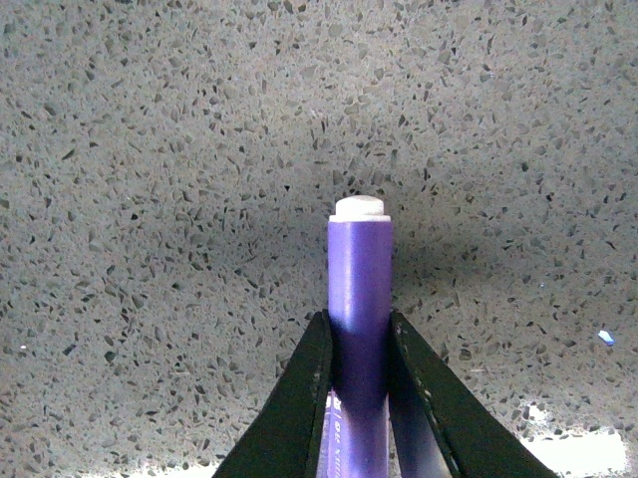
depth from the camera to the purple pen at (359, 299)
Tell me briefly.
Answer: The purple pen at (359, 299) sits about 8.9cm away.
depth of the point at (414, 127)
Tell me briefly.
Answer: The point at (414, 127) sits about 10.5cm away.
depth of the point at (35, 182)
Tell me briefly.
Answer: The point at (35, 182) sits about 10.5cm away.
